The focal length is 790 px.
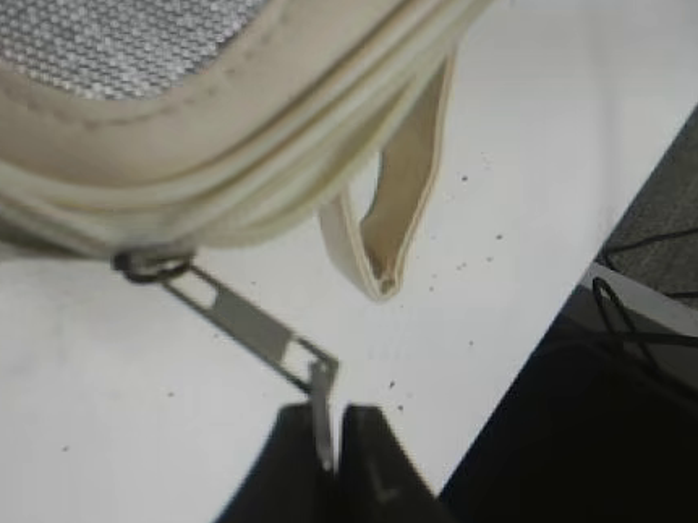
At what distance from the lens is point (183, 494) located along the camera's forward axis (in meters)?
0.246

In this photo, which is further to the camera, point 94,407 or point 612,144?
point 612,144

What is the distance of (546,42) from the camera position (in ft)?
0.912

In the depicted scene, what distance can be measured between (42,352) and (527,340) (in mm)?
162

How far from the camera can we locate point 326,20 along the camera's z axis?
0.230 meters

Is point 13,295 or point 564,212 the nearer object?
point 13,295

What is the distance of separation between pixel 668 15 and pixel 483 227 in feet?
0.345

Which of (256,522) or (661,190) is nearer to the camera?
(256,522)

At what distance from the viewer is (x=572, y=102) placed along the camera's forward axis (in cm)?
28.4

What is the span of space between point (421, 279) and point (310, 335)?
43mm

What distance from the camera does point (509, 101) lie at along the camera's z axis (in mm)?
274

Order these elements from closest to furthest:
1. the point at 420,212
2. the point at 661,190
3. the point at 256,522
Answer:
the point at 256,522 < the point at 420,212 < the point at 661,190

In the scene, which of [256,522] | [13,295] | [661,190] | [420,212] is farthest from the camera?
[661,190]

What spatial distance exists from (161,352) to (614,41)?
0.624ft

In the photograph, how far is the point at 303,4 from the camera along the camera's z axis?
22.8 cm

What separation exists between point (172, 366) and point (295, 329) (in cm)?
4.0

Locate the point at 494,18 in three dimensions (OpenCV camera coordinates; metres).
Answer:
(0.049, -0.081, 0.270)

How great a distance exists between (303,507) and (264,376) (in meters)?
0.165

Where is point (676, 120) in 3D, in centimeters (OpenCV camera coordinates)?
(11.9, -5.2, 29.9)

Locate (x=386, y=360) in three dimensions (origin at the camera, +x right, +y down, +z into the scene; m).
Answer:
(0.012, 0.033, 0.266)

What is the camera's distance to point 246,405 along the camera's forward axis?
25.1cm

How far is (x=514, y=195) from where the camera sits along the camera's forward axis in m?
0.278

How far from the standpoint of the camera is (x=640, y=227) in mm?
1622
